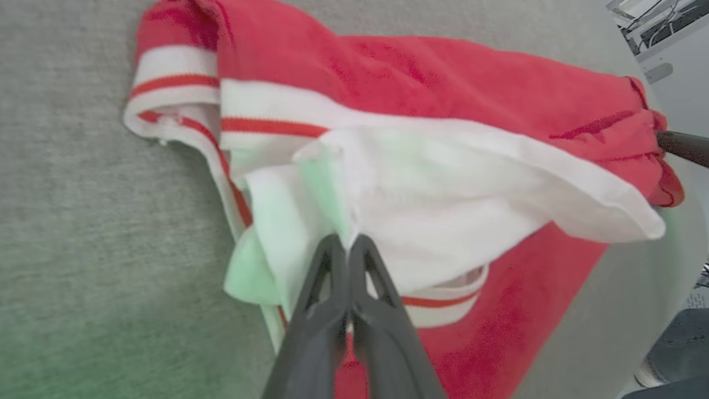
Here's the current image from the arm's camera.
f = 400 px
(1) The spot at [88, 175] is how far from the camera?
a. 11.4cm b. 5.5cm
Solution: a.
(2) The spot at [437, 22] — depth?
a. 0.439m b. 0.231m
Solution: b.
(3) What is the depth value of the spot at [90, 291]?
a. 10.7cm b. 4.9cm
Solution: a.
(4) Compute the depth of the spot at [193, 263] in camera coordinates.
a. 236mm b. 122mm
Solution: b.
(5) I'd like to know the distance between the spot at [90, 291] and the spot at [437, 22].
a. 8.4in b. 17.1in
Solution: a.
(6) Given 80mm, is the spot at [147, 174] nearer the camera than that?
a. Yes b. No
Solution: b.
